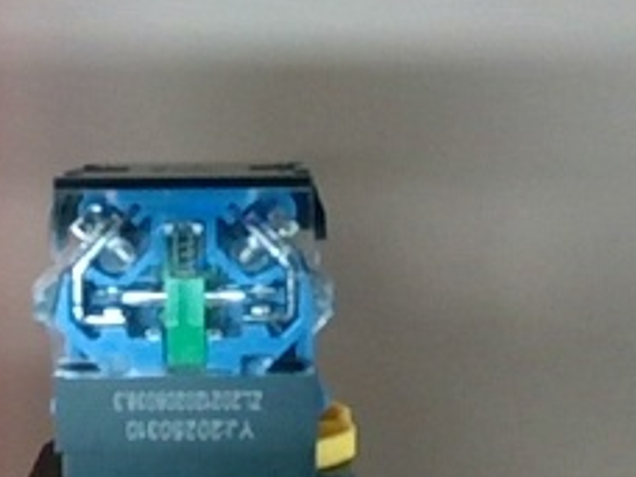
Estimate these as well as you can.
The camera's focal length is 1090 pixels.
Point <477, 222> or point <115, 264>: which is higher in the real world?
point <115, 264>

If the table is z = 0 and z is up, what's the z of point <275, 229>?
0.108 metres

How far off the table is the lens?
0.238 metres

